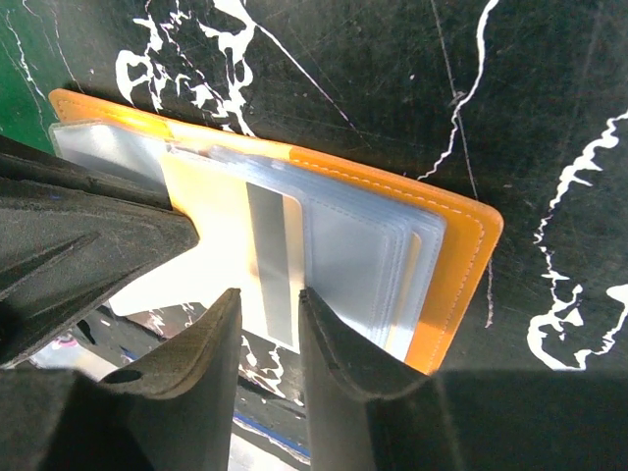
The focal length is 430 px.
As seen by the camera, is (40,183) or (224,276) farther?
(224,276)

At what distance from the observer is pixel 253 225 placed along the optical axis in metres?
0.136

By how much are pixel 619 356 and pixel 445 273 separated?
0.052 m

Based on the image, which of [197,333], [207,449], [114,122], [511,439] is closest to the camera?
[511,439]

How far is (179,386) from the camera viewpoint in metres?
0.063

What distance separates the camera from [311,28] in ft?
0.313

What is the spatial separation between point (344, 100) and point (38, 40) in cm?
11.4

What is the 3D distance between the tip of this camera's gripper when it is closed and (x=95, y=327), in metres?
0.315

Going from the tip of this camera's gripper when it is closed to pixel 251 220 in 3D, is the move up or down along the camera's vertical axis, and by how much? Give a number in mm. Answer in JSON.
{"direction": "up", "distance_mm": 25}

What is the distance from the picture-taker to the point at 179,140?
0.134m

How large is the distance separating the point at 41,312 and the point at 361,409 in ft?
0.442

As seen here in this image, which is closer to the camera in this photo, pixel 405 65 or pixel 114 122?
pixel 405 65

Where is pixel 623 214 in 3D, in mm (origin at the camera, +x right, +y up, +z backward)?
(64, 4, -95)

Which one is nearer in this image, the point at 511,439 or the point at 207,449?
the point at 511,439

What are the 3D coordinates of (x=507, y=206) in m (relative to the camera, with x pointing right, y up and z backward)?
(0.046, 0.007, -0.105)

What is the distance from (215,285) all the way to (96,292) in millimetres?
48

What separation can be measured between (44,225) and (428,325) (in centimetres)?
12.1

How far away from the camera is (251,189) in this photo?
0.408ft

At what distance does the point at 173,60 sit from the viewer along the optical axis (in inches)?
4.67

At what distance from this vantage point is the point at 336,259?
128 millimetres

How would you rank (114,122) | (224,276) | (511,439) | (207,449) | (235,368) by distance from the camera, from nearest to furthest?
(511,439) → (207,449) → (235,368) → (114,122) → (224,276)

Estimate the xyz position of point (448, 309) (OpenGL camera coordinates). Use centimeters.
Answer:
(3.9, -2.2, -12.8)

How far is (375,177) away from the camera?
0.112m

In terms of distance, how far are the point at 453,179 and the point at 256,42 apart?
0.059 meters

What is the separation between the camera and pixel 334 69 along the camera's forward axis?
0.100 metres

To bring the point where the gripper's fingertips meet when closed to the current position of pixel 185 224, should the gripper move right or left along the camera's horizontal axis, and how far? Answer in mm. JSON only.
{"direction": "left", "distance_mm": 30}

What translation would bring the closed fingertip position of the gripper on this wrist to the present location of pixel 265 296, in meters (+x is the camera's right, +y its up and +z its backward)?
(-0.003, -0.003, -0.015)
